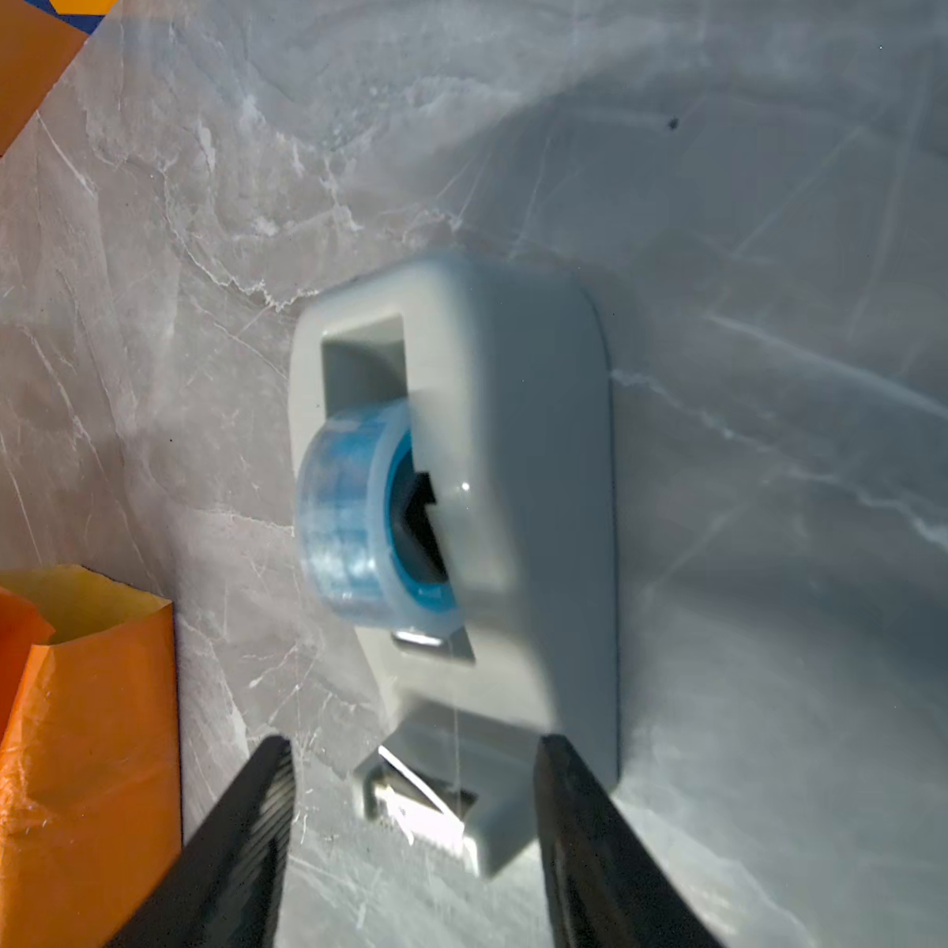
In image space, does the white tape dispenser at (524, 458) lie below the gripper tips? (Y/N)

N.

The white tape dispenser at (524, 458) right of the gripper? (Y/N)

Y.

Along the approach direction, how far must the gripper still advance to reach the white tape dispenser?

Around 25mm.

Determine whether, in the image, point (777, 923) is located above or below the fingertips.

Below.

